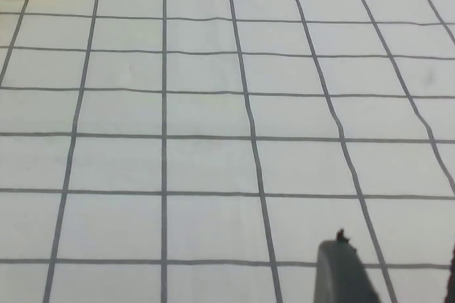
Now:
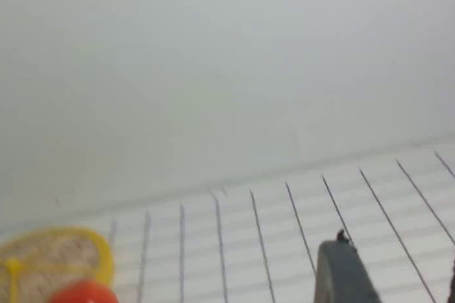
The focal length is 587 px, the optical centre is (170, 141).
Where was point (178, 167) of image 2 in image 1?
out of view
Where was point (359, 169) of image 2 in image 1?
out of view
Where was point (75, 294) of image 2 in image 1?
out of view
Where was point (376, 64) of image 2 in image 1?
out of view
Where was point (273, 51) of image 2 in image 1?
out of view
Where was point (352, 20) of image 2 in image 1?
out of view
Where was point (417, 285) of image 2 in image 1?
out of view
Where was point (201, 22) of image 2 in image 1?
out of view
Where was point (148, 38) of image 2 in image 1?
out of view
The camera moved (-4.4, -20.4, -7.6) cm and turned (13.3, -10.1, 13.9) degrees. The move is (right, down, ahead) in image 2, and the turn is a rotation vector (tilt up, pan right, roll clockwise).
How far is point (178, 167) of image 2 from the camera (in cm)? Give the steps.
In image 1: out of view, so can't triangulate
Depth by eye ≈ 75.1 cm
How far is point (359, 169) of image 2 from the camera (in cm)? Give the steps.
In image 1: out of view, so can't triangulate
Depth by eye ≈ 70.3 cm
